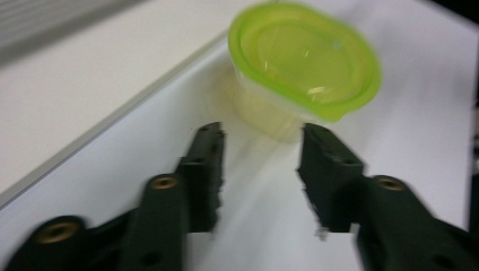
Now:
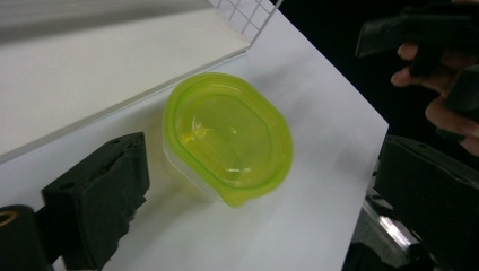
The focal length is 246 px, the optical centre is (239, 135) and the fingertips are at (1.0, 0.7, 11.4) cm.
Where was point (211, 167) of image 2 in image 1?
[293, 89]
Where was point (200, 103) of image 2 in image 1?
[261, 35]
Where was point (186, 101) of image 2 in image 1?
[247, 35]
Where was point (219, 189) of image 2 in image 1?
[312, 106]
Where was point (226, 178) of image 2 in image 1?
[314, 97]
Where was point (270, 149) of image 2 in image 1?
[351, 64]
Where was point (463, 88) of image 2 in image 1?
out of view
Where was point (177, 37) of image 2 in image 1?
out of view
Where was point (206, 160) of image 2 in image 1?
[285, 84]
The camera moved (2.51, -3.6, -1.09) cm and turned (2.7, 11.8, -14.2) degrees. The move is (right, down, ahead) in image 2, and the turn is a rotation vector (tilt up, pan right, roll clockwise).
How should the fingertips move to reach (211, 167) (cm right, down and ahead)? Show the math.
In image 1: (293, 89)
Lens distortion: small
Corrected for the turn = (293, 89) rotated by (-2.7, -11.8, 14.2) degrees = (250, 110)
Parallax in y = 110 - 167 = -57 px
Pixels from centre = 110 - 135 = -25 px
Depth = (focal length × move down - pixels from centre × move ahead) / parallax = (246 × (-3.6) - (-25) × (-1.09)) / (-57) = (-885.6 - 27.25) / (-57) = -912.85 / (-57) = 16.0 cm
Right of the camera = (x - centre x) × depth / focal length = (211 - 239) × 16.0 / 246 = -1.8 cm
Down from the camera = (y - centre y) × depth / focal length = (167 - 135) × 16.0 / 246 = 2.1 cm
From the fingertips = (right, down, depth) - fingertips = (-1.8, 2.1, 16.0) - (1.0, 0.7, 11.4) = (-2.8, 1.4, 4.6) cm
Between the fingers? no
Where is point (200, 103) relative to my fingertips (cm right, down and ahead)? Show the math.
In image 1: (261, 35)
Lens distortion: small
Corrected for the turn = (261, 35) rotated by (-2.7, -11.8, 14.2) degrees = (233, 51)
Parallax in y = 51 - 103 = -52 px
Pixels from centre = 51 - 135 = -84 px
Depth = (focal length × move down - pixels from centre × move ahead) / parallax = (246 × (-3.6) - (-84) × (-1.09)) / (-52) = (-885.6 - 91.56) / (-52) = -977.16 / (-52) = 18.8 cm
Right of the camera = (x - centre x) × depth / focal length = (200 - 239) × 18.8 / 246 = -3.0 cm
Down from the camera = (y - centre y) × depth / focal length = (103 - 135) × 18.8 / 246 = -2.4 cm
From the fingertips = (right, down, depth) - fingertips = (-3.0, -2.4, 18.8) - (1.0, 0.7, 11.4) = (-4.0, -3.1, 7.4) cm
Between the fingers? no
